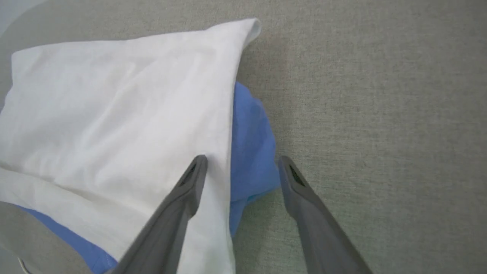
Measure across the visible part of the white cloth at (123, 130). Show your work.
Real size ≈ 19.4 cm
Edges: (110, 254), (133, 39)
Size in the image = √((133 − 110)² + (254 − 39)²) = 216 px
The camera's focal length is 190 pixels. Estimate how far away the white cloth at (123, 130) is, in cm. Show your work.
Distance = focal length × real size ÷ size in the image = 190 × 19.4 ÷ 216 = 17.1 cm
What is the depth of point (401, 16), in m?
0.145
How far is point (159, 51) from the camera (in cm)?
16.9
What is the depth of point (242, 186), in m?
0.115
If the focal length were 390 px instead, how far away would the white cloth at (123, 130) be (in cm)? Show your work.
Distance = focal length × real size ÷ size in the image = 390 × 19.4 ÷ 216 = 35.0 cm
